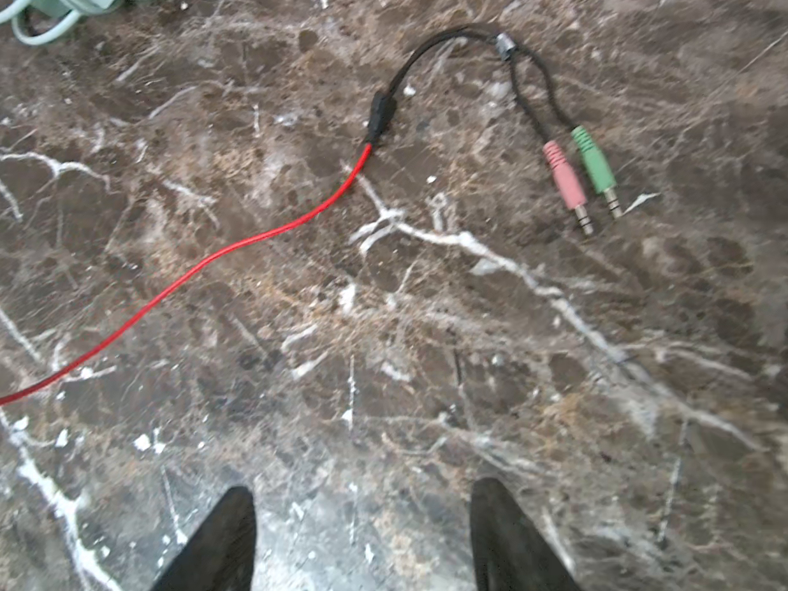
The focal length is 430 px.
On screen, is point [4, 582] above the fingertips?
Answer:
no
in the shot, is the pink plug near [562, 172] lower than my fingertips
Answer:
no
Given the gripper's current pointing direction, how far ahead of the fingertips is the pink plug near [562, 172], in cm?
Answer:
14.6cm
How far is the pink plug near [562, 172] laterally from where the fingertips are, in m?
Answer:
0.101m to the right
